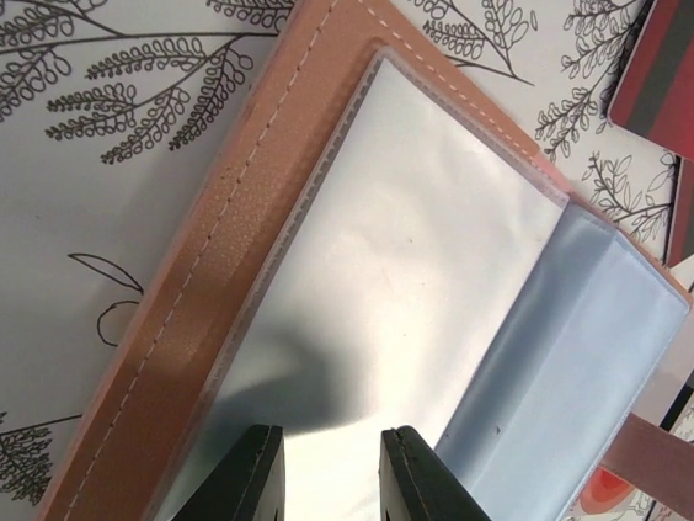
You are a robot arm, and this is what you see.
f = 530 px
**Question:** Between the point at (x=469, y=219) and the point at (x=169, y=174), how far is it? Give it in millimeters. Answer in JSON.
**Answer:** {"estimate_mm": 57}

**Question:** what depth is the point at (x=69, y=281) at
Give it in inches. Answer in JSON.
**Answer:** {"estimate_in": 2.9}

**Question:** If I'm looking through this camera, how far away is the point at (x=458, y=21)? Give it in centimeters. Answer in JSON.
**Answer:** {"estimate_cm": 9.5}

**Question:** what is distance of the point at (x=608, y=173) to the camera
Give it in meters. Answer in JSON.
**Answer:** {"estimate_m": 0.135}

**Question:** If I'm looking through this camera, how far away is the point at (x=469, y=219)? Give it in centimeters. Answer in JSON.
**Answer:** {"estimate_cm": 10.4}

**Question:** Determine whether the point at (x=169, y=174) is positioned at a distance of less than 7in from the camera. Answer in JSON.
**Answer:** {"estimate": true}

